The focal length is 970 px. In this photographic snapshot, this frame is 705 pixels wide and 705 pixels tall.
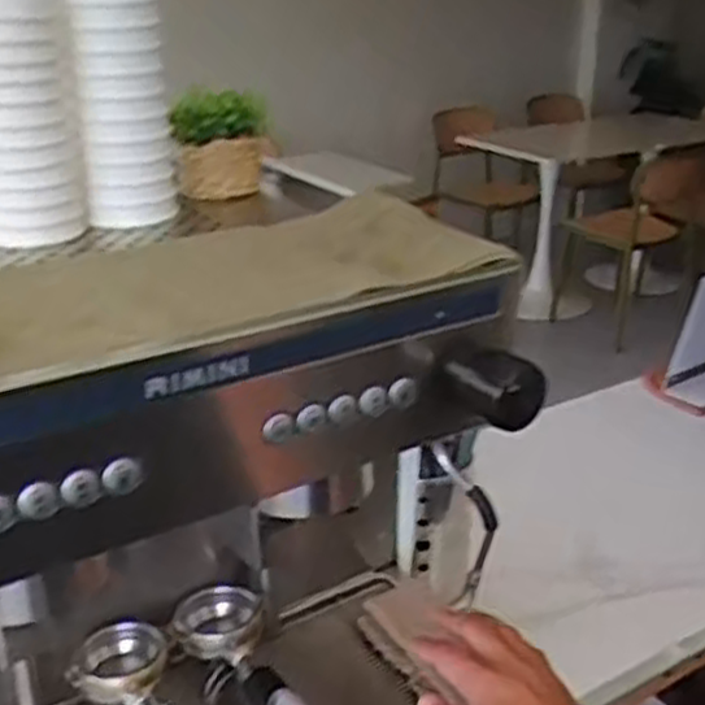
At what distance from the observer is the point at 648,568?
1.08 metres

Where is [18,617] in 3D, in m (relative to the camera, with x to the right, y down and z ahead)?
(-0.197, 0.156, 0.571)

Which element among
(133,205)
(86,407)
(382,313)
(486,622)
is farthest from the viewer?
(133,205)

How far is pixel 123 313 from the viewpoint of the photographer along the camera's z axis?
2.035 ft

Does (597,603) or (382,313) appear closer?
(382,313)

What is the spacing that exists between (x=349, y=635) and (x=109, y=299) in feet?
1.26

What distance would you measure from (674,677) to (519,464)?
0.874 ft

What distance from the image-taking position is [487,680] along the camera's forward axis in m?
0.65

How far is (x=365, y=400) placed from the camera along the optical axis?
0.64m

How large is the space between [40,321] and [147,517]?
248mm

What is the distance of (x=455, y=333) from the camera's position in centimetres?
65.5

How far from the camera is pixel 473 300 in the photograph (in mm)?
660

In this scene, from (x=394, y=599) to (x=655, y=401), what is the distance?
2.486 ft

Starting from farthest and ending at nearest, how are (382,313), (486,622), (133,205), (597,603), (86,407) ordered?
(597,603)
(133,205)
(486,622)
(382,313)
(86,407)

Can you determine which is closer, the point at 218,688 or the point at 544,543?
the point at 218,688

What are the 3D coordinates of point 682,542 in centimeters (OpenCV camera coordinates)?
(38.8, 22.3, 113.9)

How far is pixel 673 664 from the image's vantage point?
0.96 metres

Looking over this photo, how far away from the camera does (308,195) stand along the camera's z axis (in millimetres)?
863

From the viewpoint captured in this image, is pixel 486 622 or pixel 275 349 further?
pixel 486 622

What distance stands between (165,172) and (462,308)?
0.32 meters

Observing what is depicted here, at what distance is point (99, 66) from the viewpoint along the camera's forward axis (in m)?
0.72

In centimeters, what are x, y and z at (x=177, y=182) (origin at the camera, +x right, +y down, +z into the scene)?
(-15.3, -14.8, 85.6)

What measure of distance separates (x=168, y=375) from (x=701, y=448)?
3.228 ft
